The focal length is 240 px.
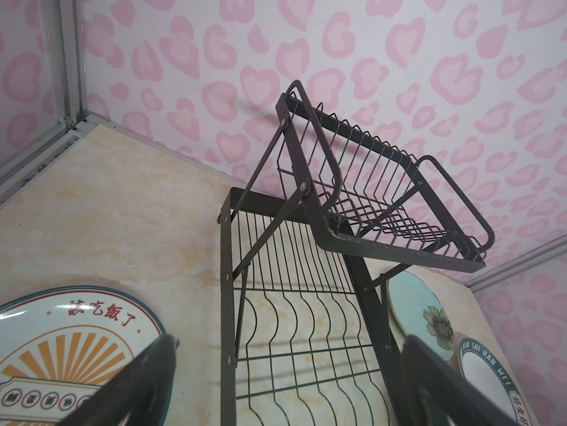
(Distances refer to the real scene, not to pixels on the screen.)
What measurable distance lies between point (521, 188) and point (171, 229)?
0.781 metres

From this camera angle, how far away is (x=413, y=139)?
49.3 cm

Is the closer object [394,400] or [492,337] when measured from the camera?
[394,400]

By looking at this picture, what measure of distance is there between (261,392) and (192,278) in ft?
0.577

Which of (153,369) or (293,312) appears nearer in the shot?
(153,369)

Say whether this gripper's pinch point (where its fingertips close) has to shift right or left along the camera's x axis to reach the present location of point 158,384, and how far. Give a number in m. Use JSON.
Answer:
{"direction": "left", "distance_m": 0.045}

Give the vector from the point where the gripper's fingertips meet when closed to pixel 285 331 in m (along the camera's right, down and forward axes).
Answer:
(0.001, 0.128, 0.287)

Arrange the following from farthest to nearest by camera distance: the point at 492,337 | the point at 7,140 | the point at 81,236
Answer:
the point at 492,337
the point at 7,140
the point at 81,236

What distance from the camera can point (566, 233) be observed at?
0.653 meters

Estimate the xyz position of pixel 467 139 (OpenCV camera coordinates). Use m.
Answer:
(0.384, -0.144, 0.489)

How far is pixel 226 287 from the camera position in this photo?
33.5 centimetres

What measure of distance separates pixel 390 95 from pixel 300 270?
0.354 m

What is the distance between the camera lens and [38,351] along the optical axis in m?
0.242

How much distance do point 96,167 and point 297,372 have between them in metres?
0.444

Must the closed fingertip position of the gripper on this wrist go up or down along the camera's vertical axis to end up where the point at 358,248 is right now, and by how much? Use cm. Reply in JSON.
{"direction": "up", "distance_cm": 2.3}

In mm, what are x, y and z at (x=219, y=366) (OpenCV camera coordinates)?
(-84, 188, 314)

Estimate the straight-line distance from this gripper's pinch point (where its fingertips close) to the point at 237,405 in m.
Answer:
0.275

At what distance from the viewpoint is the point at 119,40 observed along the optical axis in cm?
39.3

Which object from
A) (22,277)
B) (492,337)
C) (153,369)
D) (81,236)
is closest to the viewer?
(153,369)

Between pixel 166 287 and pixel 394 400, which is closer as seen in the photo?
pixel 166 287

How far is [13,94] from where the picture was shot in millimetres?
352

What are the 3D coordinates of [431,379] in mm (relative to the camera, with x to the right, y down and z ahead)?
(46, 49, 74)

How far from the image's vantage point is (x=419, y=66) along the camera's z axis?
1.330 feet

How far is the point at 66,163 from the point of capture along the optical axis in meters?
0.375

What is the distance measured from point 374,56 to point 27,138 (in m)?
0.595

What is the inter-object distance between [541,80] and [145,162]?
72.8 centimetres

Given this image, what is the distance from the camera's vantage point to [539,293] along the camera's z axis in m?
0.682
